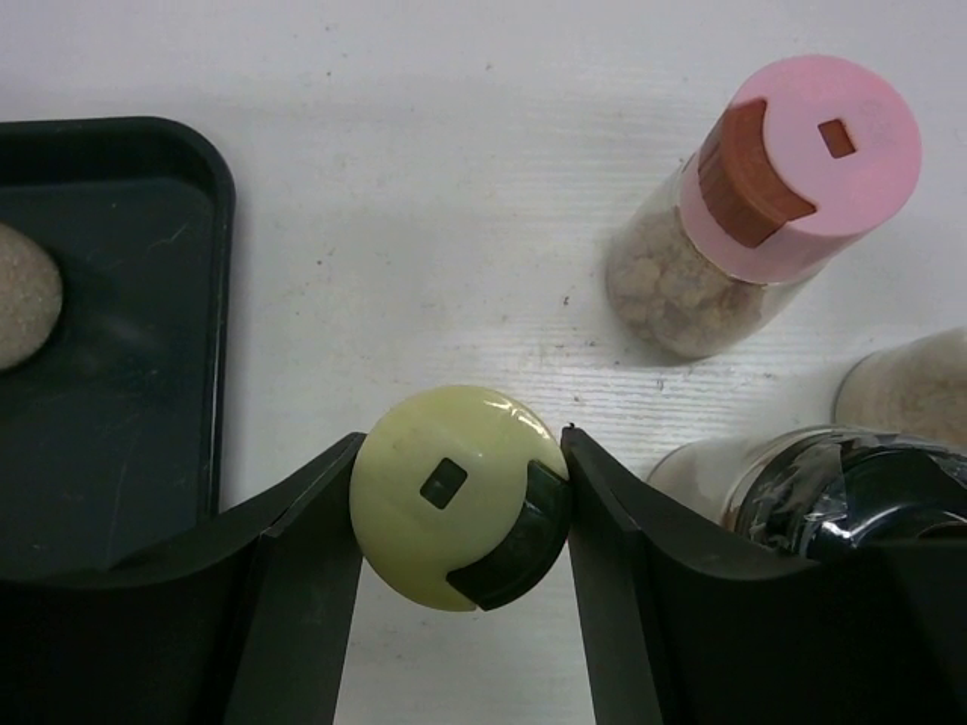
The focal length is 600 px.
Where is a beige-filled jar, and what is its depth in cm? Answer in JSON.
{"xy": [914, 385], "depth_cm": 18.6}
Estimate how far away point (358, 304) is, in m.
0.243
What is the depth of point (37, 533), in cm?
23.0
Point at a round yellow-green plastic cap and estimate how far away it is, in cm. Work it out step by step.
Location: (454, 491)
Endpoints: (459, 387), (459, 610)
Apparent span = 610 - 387 = 223 px
Physical span ~ 4.5 cm
Depth = focal length * physical span / apparent span = 600 * 4.5 / 223 = 12.1 cm
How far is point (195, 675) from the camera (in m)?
0.062
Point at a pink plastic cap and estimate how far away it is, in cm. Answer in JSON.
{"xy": [801, 166], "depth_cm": 13.5}
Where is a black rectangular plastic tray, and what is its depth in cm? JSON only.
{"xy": [106, 197], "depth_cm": 25.4}
